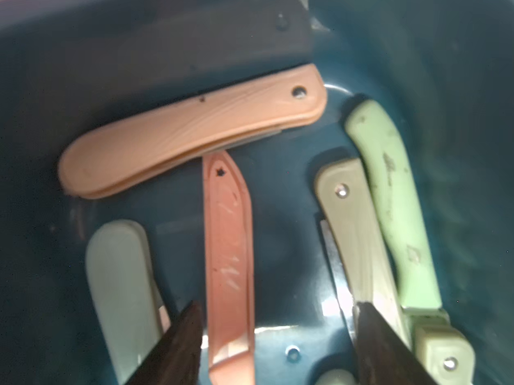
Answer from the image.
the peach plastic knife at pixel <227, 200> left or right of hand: left
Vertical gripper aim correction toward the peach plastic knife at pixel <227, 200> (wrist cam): up
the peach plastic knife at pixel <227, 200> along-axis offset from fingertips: 2.8cm
